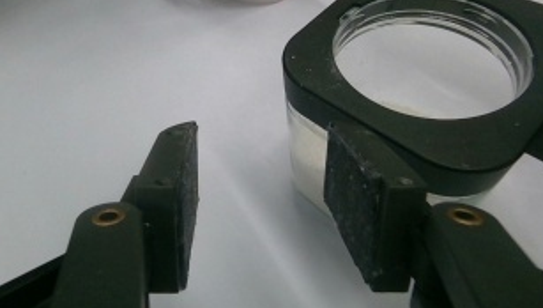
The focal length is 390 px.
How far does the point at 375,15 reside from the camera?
14.2cm

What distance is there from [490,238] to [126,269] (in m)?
0.06

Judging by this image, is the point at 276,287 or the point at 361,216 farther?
the point at 276,287

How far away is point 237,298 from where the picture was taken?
166 millimetres

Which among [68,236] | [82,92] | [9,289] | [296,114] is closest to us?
[9,289]

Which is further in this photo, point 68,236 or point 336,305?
point 68,236

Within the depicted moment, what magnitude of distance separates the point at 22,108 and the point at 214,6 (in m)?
0.15

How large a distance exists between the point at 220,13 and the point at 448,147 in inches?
8.42

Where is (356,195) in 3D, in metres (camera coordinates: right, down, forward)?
(0.018, 0.009, 0.085)

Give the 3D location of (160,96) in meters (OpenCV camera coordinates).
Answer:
(-0.070, -0.036, 0.234)

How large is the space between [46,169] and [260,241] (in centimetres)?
13.5

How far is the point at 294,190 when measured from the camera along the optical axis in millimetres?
192

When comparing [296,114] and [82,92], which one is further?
[82,92]

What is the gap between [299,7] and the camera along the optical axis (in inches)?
10.47

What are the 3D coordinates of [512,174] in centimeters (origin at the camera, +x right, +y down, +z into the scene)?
(10.9, 0.9, 18.7)

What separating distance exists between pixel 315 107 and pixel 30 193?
0.579 ft

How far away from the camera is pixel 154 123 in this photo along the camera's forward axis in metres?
0.22

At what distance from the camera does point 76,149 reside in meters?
0.22

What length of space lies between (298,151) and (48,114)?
0.18 meters

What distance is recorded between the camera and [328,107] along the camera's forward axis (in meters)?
0.12

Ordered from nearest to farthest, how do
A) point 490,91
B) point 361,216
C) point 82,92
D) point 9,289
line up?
point 9,289 < point 361,216 < point 490,91 < point 82,92

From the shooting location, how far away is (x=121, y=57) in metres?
0.26

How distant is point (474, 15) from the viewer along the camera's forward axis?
5.28 inches
